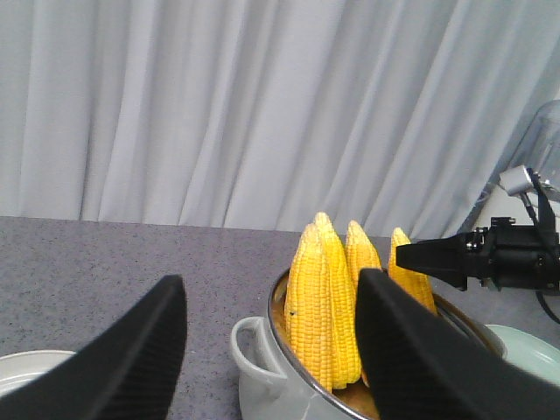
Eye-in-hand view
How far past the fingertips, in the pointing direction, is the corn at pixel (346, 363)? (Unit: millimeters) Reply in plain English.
Measured along the approach axis, the fingertips are short of the corn at pixel (346, 363) by 239 millimeters.
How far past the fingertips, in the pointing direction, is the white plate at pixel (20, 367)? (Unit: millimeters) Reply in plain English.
Measured along the approach axis, the fingertips are short of the white plate at pixel (20, 367) by 233 millimeters.
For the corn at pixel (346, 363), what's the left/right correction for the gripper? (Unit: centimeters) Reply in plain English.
The lateral offset of the corn at pixel (346, 363) from the gripper fingertips is 8 centimeters to the right.
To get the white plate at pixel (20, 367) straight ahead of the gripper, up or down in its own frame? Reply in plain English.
In the gripper frame, pointing straight at the white plate at pixel (20, 367) requires the gripper to move down.
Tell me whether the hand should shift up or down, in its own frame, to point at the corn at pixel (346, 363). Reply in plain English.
In the gripper frame, pointing straight at the corn at pixel (346, 363) requires the gripper to move down.
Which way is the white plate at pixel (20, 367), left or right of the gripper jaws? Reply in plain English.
With the gripper as reference, the white plate at pixel (20, 367) sits to the left.
